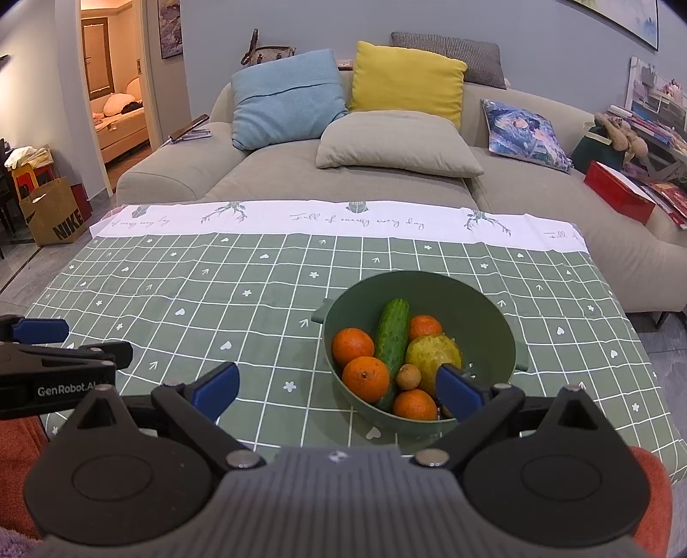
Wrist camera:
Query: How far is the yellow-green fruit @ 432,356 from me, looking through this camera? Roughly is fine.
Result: I'd estimate 31 cm.
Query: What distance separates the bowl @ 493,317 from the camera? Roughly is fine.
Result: Close to 33 cm.
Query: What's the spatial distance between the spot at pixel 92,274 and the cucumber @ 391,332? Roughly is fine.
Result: About 60 cm, straight-line.
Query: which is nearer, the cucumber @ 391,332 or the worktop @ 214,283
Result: The cucumber is the nearer one.
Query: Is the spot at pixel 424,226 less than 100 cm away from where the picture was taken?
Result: yep
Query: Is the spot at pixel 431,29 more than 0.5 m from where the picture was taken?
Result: yep
